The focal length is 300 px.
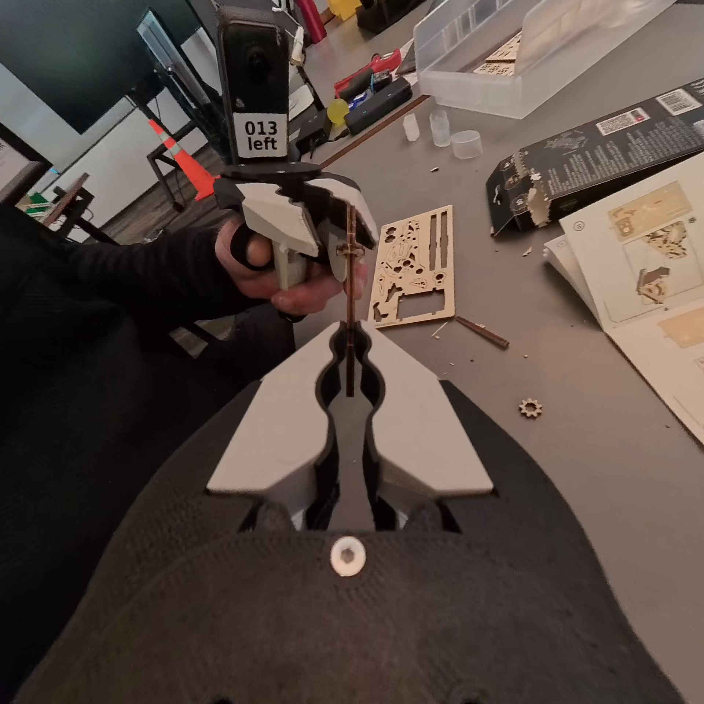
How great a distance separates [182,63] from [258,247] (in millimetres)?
1720

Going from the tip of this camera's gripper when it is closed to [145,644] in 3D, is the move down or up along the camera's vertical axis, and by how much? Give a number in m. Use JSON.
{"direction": "down", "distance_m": 0.055}

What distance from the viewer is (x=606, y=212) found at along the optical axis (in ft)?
0.659

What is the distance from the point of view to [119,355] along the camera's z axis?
0.252m

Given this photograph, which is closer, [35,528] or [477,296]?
[35,528]

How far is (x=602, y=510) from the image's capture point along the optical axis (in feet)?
0.556

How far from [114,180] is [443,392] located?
570.8 centimetres

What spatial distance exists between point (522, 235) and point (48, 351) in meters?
0.406

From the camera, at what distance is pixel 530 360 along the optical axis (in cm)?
22.8

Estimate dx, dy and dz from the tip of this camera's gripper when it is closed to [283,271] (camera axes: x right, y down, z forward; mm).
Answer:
(-44, -36, 34)

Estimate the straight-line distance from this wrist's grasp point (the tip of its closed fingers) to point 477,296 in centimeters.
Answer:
17.6

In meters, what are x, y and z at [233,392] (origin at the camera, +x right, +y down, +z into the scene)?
(-0.142, 0.048, 0.355)

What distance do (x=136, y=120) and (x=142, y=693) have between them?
5.435 metres

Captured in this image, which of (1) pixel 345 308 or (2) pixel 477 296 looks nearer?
(2) pixel 477 296

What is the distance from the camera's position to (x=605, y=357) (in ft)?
0.679

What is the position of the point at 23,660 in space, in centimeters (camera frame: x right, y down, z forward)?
(-17.0, 16.0, 15.3)

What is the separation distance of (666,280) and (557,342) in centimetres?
7.3

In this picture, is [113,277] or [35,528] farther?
[113,277]

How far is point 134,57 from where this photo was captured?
2514mm

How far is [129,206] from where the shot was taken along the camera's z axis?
174.44 inches

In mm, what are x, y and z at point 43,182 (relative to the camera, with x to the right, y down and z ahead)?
(-4121, -2263, 3950)

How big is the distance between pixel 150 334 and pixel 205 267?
114mm

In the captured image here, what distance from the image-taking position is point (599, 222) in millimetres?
202

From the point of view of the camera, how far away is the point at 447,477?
0.066 m

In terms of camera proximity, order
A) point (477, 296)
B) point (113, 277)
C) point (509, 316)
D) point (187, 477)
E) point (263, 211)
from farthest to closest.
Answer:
1. point (113, 277)
2. point (477, 296)
3. point (509, 316)
4. point (263, 211)
5. point (187, 477)

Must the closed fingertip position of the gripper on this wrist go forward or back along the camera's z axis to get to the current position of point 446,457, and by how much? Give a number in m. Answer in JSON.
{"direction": "back", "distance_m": 0.082}

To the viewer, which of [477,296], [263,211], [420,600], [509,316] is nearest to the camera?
[420,600]
